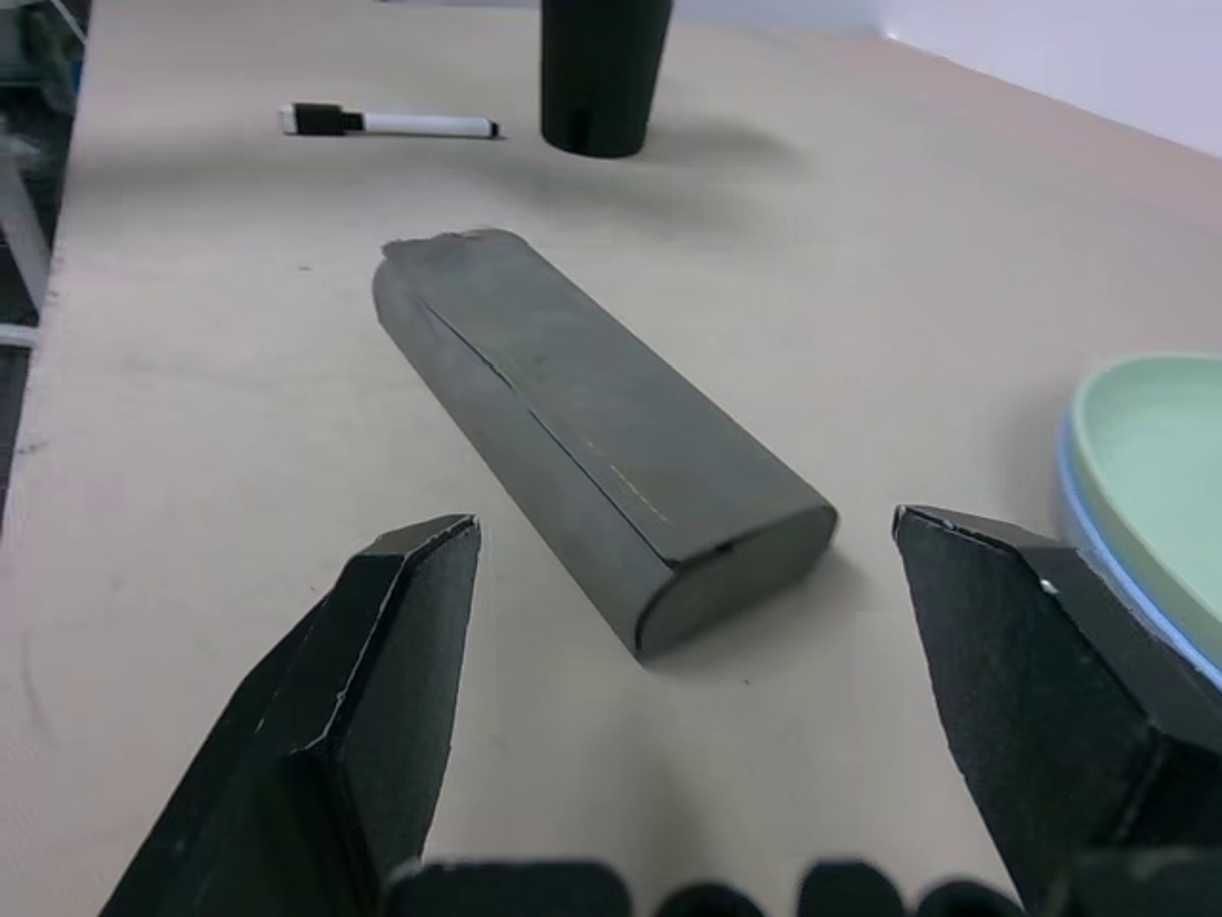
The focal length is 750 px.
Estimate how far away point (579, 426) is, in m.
0.176
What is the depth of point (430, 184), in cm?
32.8
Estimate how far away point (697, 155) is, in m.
0.413
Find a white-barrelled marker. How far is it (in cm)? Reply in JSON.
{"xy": [308, 119], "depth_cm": 34.6}
